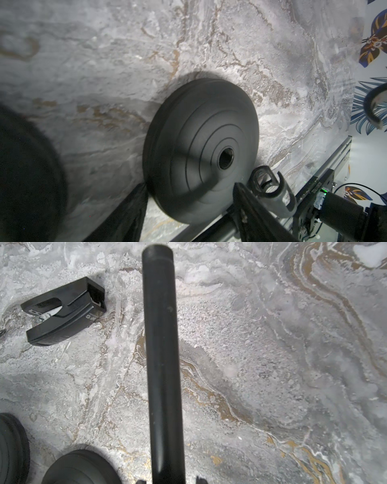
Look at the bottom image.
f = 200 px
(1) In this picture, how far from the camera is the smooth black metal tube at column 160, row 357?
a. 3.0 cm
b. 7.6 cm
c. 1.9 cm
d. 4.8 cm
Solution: b
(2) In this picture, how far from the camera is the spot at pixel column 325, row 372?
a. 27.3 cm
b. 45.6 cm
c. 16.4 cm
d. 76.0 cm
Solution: c
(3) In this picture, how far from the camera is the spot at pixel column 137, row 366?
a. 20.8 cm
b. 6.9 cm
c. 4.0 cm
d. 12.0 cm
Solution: a
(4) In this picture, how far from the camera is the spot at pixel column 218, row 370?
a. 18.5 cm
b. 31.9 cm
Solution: a
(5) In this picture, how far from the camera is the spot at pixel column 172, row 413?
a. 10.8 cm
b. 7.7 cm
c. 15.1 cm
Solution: b
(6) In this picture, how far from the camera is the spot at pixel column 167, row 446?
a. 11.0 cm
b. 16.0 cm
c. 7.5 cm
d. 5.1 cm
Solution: c
